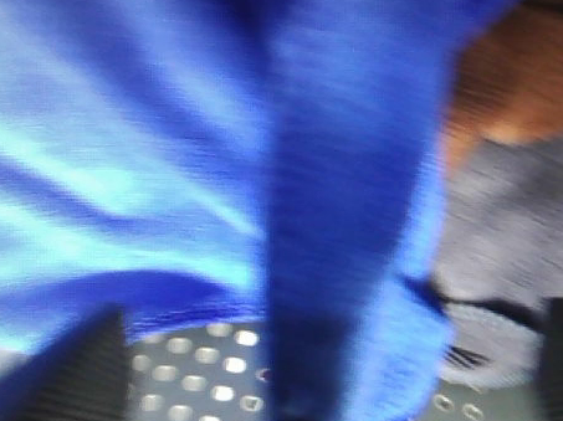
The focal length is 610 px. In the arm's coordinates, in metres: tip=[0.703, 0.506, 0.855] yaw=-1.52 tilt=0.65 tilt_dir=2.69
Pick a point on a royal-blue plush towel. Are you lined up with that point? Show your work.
Royal-blue plush towel: pixel (192, 102)
Going straight down, the gripper lands at: (331, 345)
Offset right in the picture ~ -0.051 m
Offset up in the picture ~ 0.011 m
Picture right, in the arm's axes = (cos(yaw), sin(yaw)) = (cos(-1.52), sin(-1.52)) = (0.051, -0.999)
Picture up, in the arm's axes = (-sin(yaw), cos(yaw)) = (0.999, 0.051)
Move = offset right * picture right + offset up * picture up = -0.051 * (0.051, -0.999) + 0.011 * (0.999, 0.051) = (0.008, 0.052) m
New position = tip + move = (0.703, 0.506) + (0.008, 0.052) = (0.711, 0.558) m
Length of the move = sqrt(0.008**2 + 0.052**2) = 0.053 m
Lined up (within 0.02 m)? 0.053 >= 0.02, so no
